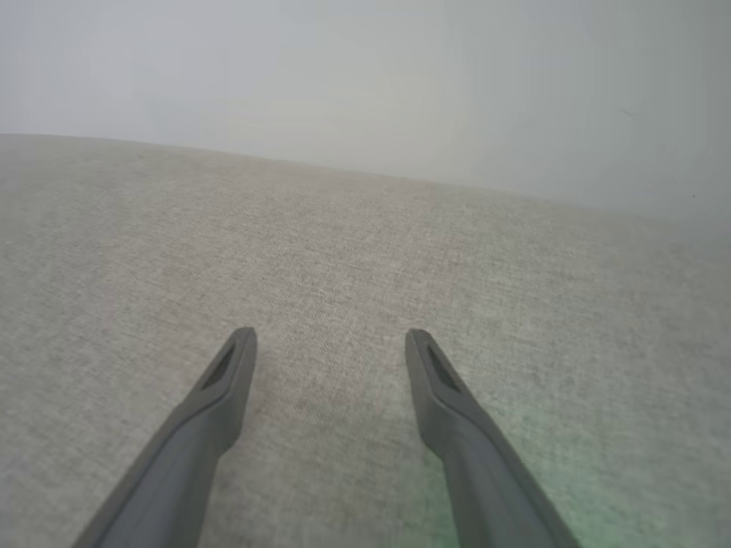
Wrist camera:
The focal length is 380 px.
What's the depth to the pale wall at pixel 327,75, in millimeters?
380
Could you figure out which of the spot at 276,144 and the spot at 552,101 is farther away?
spot at 276,144
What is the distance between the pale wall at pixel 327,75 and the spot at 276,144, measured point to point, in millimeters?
106
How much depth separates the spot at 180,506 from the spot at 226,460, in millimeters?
35
